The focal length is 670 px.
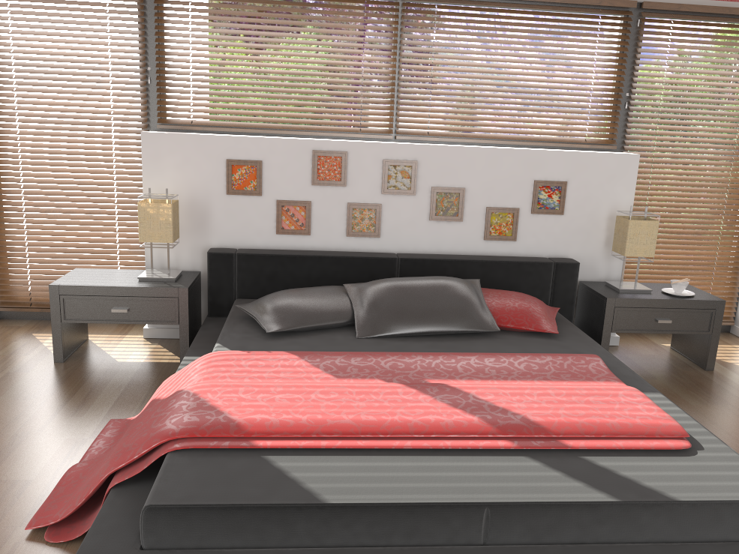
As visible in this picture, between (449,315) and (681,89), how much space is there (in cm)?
228

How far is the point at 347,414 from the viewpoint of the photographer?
2200 millimetres

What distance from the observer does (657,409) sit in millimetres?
2369

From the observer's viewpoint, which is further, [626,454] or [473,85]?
[473,85]

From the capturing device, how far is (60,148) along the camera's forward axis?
395 cm

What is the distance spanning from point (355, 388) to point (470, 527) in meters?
0.75

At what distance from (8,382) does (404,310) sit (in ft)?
6.40

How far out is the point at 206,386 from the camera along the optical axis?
2.39 m

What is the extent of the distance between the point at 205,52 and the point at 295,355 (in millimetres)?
2139

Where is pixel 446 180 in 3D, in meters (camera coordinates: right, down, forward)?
(0.45, -0.57, 3.91)

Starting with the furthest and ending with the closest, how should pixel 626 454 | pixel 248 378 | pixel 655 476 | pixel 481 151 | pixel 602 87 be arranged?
pixel 602 87 > pixel 481 151 > pixel 248 378 > pixel 626 454 > pixel 655 476

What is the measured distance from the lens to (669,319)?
3747 millimetres

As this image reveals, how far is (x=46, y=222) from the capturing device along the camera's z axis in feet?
13.3

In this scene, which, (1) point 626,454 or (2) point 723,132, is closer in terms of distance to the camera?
(1) point 626,454

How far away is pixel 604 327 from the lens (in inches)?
147

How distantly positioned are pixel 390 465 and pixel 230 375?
85 centimetres

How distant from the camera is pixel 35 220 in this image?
4.06 m

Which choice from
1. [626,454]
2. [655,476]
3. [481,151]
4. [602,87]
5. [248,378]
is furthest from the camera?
[602,87]

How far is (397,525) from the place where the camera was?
1799mm

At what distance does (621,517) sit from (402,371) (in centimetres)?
105

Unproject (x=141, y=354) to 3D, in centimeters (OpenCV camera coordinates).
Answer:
(-126, 43, 369)

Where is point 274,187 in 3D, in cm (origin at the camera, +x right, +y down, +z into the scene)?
(-54, -51, 384)

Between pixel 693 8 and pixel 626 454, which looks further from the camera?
pixel 693 8
